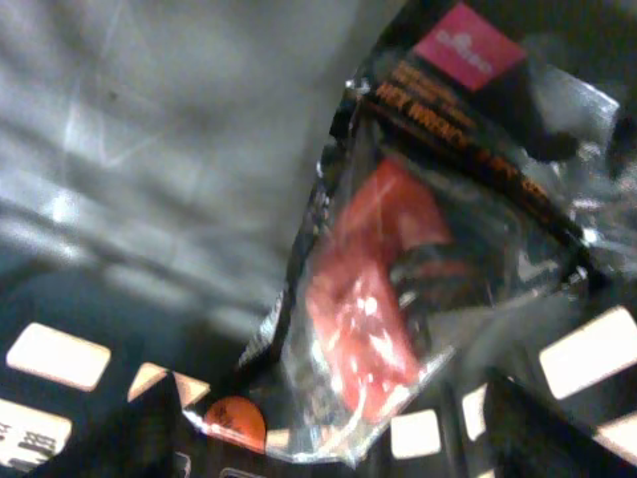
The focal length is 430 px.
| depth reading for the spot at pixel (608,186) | 9.1 cm |
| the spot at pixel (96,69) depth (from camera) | 10.1 cm |
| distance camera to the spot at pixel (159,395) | 8.5 cm |
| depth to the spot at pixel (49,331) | 13.4 cm |
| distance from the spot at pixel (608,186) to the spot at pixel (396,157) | 4.7 cm |
